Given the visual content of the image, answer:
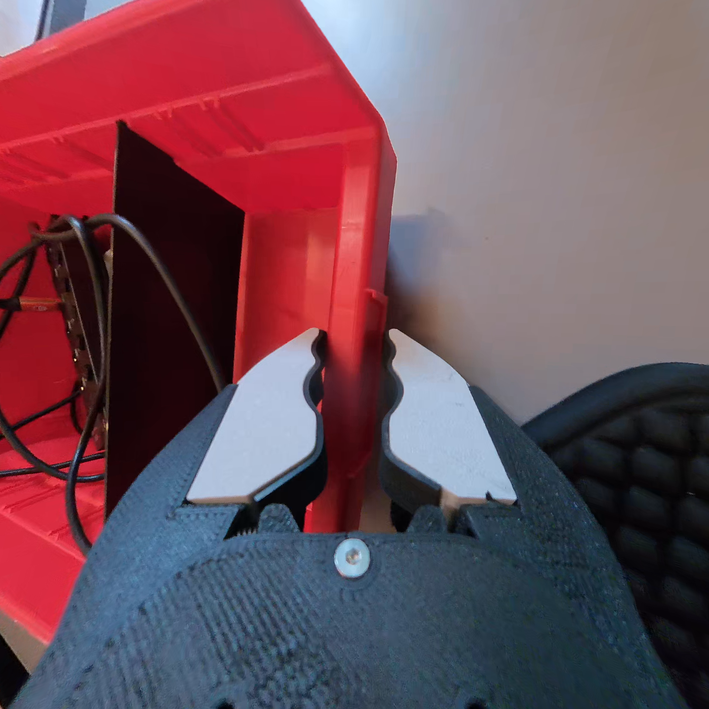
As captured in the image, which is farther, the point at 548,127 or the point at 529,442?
the point at 548,127

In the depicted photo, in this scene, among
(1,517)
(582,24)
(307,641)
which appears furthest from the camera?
(1,517)

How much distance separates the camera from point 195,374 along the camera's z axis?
0.554 ft

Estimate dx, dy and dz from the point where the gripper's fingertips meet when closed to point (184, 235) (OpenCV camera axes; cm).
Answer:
(-8.4, -5.0, 0.3)

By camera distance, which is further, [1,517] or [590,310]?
[1,517]

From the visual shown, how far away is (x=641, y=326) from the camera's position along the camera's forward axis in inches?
5.00

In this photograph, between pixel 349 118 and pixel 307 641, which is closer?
pixel 307 641

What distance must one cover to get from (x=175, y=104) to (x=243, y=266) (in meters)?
0.085

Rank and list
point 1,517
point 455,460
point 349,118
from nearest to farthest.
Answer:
point 455,460 → point 349,118 → point 1,517

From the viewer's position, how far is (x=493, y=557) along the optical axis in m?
0.050

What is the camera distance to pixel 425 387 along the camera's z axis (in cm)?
9.4

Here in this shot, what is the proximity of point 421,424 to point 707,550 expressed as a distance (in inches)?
4.87

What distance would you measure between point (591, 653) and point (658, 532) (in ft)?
0.368

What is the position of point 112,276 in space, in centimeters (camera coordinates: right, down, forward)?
(-9.8, -3.2, 12.1)

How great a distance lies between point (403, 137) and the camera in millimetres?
160

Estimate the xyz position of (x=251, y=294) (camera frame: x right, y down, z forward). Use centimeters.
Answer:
(-6.5, -3.7, 18.6)

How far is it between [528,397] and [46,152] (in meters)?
0.271

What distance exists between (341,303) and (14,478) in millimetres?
252

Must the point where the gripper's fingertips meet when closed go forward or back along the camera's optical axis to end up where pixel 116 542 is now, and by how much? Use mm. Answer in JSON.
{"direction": "back", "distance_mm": 89}

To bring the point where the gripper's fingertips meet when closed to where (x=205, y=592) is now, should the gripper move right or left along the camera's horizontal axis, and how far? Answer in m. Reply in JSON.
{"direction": "left", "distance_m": 0.023}

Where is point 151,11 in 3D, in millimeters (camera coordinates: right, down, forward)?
(-56, -94, 82)

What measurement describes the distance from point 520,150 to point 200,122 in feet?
0.460

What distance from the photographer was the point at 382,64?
0.531 feet

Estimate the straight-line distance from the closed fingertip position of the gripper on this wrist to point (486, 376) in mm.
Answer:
70

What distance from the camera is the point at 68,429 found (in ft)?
0.840

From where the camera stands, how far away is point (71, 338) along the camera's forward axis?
0.728ft

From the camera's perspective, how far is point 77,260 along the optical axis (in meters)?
0.198
